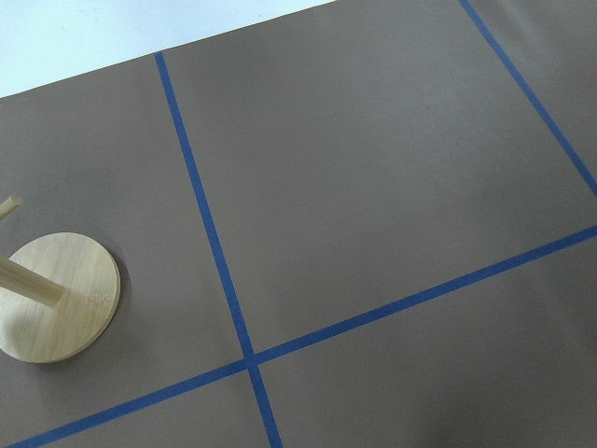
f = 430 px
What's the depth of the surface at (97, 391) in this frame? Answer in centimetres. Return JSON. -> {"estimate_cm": 39.5}
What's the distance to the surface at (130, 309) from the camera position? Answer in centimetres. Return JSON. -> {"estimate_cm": 42.3}
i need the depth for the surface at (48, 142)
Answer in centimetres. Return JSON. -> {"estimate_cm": 49.9}
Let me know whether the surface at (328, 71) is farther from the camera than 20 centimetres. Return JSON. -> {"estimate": true}
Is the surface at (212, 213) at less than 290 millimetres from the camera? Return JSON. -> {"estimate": false}
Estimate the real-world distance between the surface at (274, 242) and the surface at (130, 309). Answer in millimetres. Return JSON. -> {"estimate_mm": 156}
